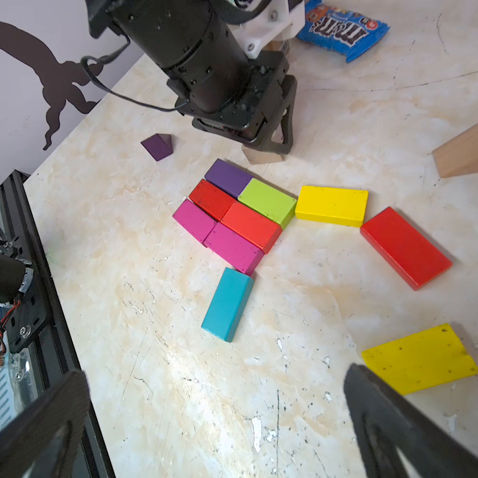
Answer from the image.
From the image, the width of the teal block at column 227, row 304 is estimated at 0.032 m.
Looking at the purple triangle and the lime block at column 267, row 202, the camera sits closer to the lime block.
The teal block at column 227, row 304 sits 0.260 m from the camera.
Looking at the yellow block at column 331, row 205 and the loose red block at column 406, row 247, the one further back is the yellow block.
The breadth of the loose red block at column 406, row 247 is about 0.034 m.
